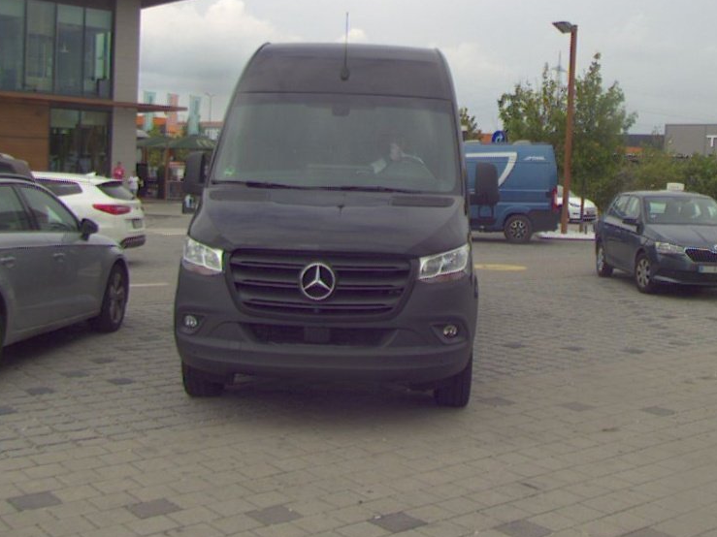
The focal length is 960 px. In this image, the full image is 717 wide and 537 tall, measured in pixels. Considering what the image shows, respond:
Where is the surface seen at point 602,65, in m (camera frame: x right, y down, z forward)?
(7.30, -5.83, 28.20)

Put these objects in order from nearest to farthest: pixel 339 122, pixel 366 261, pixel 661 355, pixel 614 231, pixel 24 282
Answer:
pixel 366 261 < pixel 24 282 < pixel 339 122 < pixel 661 355 < pixel 614 231

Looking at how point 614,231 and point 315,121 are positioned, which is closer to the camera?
point 315,121

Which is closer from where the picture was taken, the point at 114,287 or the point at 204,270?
the point at 204,270

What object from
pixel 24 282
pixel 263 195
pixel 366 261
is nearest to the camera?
pixel 366 261

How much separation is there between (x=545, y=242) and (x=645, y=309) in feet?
40.7

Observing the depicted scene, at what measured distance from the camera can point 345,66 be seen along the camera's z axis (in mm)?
7190

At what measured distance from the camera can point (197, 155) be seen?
22.9 feet

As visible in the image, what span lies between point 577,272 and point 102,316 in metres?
9.23

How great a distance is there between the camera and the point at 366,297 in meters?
5.69

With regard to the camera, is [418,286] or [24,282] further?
[24,282]

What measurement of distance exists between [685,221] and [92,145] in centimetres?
4119

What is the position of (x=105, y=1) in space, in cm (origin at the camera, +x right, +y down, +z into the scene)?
(-1073, -1092, 4077)

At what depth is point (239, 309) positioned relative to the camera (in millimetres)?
5788

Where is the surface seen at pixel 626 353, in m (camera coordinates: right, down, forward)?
(2.41, 0.73, 8.61)

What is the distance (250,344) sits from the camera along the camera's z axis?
579 centimetres

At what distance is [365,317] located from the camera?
18.9ft

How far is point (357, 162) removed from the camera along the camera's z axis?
7.88 m

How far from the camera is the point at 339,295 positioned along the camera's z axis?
5709 mm

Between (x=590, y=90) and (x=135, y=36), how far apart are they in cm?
2208

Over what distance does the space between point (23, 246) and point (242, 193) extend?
1951mm

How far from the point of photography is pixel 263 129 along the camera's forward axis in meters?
8.05

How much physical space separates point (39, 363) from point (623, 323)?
6.10 m
